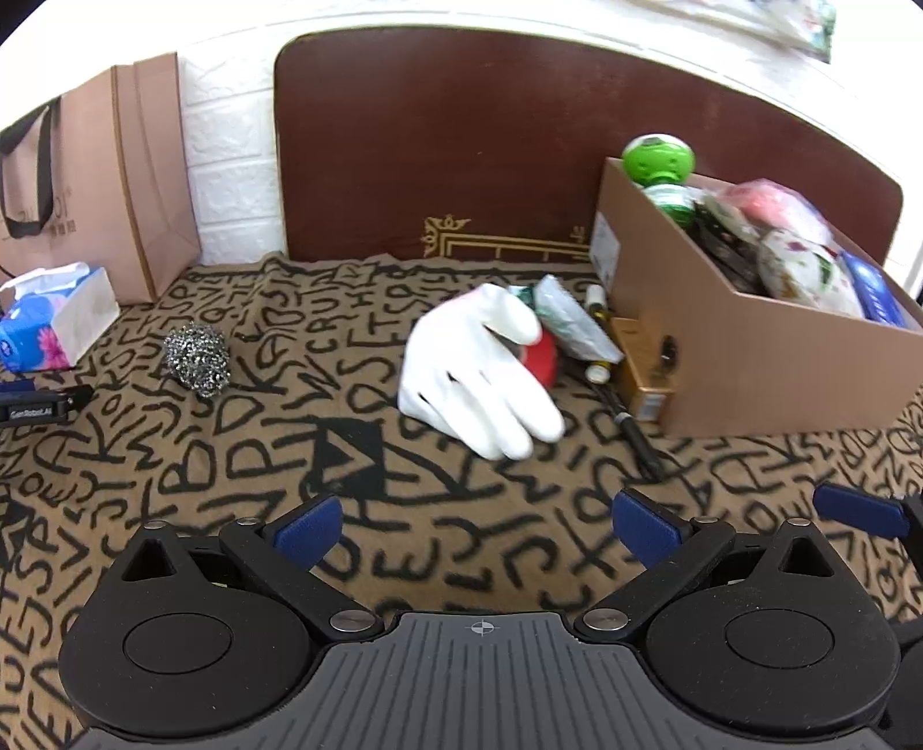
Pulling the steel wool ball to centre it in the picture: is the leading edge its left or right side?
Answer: right
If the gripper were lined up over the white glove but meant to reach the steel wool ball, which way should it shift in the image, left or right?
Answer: left
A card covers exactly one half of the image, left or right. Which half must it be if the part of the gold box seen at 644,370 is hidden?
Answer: right
